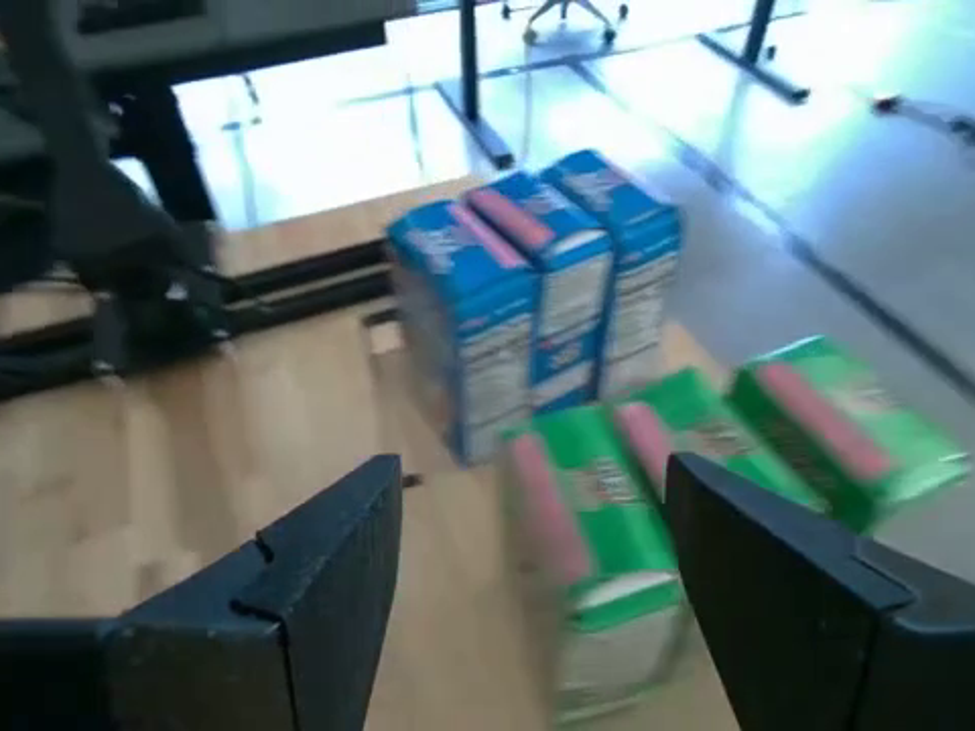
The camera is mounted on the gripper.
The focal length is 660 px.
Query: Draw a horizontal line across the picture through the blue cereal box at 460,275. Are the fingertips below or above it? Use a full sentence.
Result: The fingertips appear below the blue cereal box at 460,275 in the picture.
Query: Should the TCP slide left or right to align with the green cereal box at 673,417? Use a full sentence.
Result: To center on the green cereal box at 673,417, the arm must translate right.
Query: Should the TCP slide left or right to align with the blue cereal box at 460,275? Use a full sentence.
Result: To center on the blue cereal box at 460,275, the arm must translate left.
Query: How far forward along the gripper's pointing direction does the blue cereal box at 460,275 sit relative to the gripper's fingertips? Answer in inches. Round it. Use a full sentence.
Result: In the gripper's forward direction, the gap from the tips to the blue cereal box at 460,275 measures 7in.
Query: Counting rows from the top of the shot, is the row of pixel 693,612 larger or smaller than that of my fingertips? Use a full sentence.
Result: The row number is larger for pixel 693,612.
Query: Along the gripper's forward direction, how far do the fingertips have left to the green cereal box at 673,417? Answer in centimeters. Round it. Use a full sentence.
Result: The remaining forward travel before the fingers are even with the green cereal box at 673,417 is 11cm.
